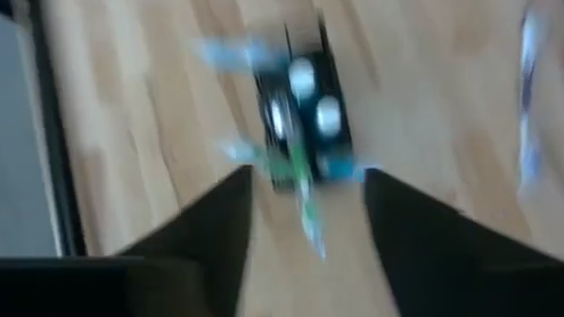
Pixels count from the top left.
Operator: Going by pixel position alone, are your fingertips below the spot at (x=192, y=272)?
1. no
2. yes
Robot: 1
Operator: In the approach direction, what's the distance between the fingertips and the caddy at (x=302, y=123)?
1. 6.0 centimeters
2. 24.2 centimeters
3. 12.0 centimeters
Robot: 2
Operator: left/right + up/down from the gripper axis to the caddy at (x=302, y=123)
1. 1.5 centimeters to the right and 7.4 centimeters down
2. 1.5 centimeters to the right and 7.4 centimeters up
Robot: 1
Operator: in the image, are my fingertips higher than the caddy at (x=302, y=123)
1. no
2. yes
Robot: 1
